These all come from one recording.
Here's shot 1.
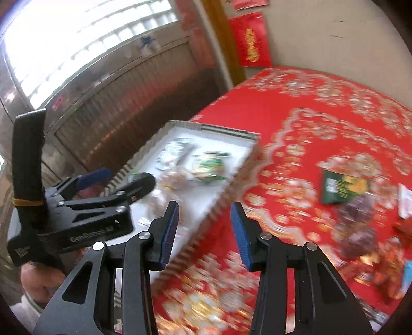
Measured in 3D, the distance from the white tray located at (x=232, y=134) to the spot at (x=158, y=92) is 400 millimeters.
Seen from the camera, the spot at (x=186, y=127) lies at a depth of 343 millimeters.
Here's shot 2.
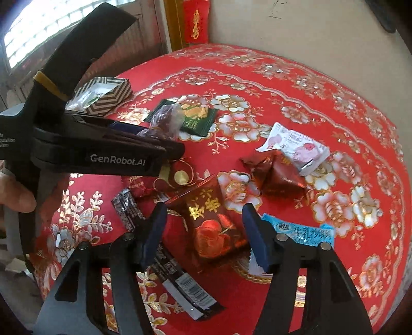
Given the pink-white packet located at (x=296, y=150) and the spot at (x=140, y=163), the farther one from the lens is the pink-white packet located at (x=296, y=150).
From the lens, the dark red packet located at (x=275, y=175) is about 122 millimeters away.
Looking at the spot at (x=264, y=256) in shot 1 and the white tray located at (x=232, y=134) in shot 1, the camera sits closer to the spot at (x=264, y=256) in shot 1.
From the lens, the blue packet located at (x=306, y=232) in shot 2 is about 95 millimeters away.
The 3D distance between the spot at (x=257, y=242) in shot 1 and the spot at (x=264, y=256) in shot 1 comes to 9 millimeters.
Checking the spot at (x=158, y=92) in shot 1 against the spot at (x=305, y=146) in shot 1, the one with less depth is the spot at (x=305, y=146) in shot 1.
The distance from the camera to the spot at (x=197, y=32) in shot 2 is 537 millimeters.
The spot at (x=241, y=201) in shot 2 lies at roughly 142 millimeters from the camera.
